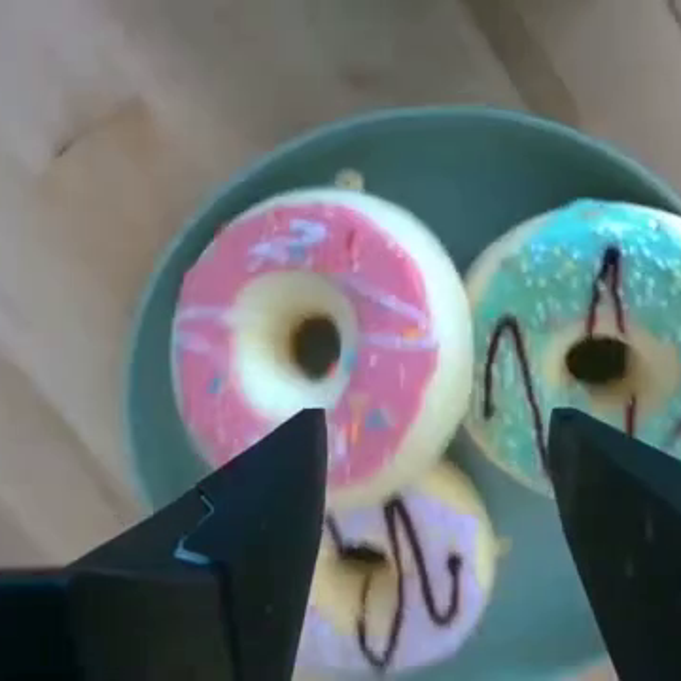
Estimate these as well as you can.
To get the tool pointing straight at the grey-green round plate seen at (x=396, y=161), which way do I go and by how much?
10 millimeters to the left and 42 millimeters up
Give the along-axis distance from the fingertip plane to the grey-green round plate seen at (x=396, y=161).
81 millimeters
